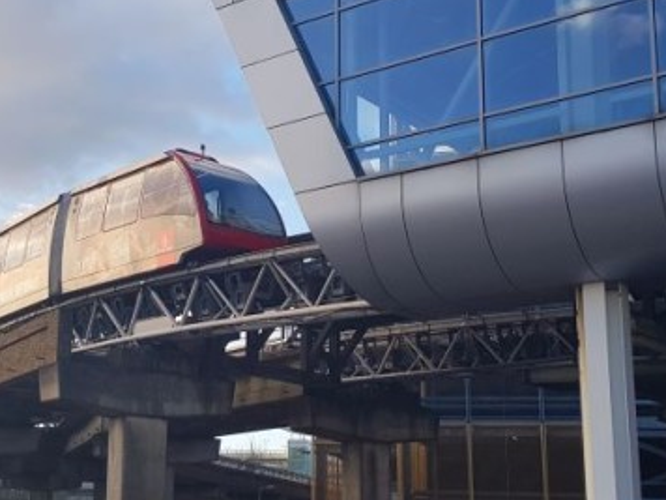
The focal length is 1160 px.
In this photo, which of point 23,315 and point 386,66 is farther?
point 23,315

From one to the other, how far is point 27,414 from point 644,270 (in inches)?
1096

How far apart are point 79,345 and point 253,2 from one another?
11.2 metres

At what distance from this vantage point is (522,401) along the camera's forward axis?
42.1 metres

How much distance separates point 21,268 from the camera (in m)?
28.8

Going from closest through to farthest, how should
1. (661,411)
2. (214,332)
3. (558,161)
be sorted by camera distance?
1. (558,161)
2. (214,332)
3. (661,411)

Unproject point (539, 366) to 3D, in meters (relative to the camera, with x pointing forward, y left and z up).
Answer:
(26.09, -4.57, -2.59)

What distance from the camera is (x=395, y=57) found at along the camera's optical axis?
1774cm

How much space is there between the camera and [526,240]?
52.3 feet

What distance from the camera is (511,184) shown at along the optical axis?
623 inches

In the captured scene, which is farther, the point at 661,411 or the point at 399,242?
the point at 661,411

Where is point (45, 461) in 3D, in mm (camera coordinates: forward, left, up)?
(44706, 11323, -8339)

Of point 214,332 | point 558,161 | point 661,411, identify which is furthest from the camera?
point 661,411

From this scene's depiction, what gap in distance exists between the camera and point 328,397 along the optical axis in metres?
30.8

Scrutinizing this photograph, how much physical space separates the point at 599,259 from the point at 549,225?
853 millimetres

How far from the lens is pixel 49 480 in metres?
47.6

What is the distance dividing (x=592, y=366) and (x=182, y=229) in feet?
30.9

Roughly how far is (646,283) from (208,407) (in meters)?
15.0

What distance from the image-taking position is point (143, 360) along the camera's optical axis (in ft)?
92.0

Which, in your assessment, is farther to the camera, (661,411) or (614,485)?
(661,411)

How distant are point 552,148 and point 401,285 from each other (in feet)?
10.4

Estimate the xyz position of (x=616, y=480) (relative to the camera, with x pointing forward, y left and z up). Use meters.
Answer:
(16.03, -3.85, -3.14)

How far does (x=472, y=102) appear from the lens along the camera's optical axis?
661 inches
